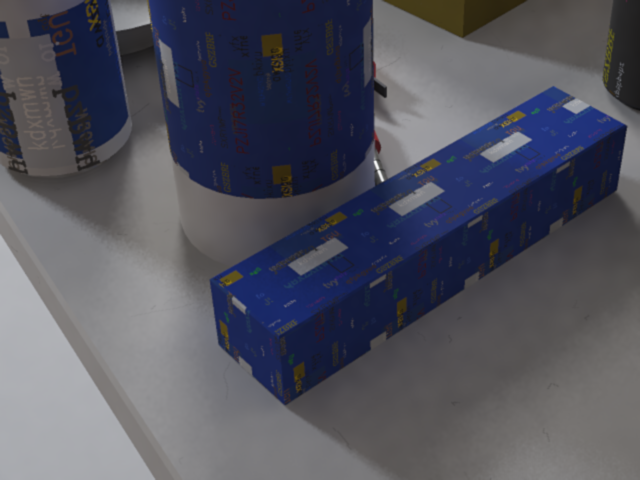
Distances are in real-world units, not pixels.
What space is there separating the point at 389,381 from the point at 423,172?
9.1 cm

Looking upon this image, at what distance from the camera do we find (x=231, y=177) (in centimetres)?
46.5

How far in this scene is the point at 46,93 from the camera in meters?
0.514

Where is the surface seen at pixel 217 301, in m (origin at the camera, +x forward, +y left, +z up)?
(0.444, 0.039, -0.023)

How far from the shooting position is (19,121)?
0.524m

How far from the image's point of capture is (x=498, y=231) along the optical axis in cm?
47.7

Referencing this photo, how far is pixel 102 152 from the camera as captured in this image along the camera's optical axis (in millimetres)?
547

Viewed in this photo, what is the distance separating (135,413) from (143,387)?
0.040 feet

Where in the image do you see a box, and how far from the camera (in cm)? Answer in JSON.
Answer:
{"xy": [413, 241], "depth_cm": 45.1}

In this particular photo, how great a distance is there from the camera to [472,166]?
485 mm

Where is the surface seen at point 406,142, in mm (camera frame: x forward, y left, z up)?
(562, -42, 47)

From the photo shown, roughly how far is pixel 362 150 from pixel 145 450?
148mm

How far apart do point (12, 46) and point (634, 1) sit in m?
0.280

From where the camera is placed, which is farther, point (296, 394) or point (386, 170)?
point (386, 170)

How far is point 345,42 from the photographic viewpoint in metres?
0.439

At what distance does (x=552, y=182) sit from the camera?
0.486m

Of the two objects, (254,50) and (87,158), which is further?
(87,158)
